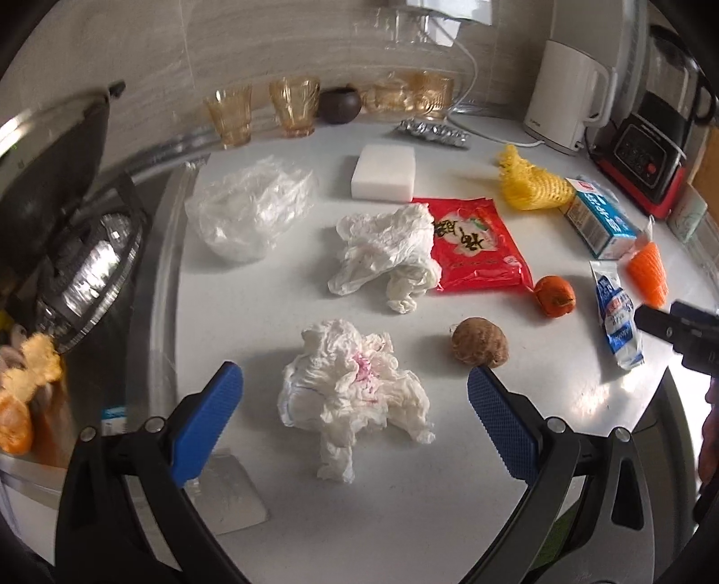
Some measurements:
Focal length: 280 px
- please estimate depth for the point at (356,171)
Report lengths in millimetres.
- 257 mm.
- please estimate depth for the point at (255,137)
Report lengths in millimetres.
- 374 mm.
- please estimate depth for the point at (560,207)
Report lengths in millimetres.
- 267 mm.
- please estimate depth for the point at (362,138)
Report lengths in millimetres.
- 356 mm.
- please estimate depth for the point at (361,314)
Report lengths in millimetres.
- 183 mm.
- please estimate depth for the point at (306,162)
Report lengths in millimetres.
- 310 mm.
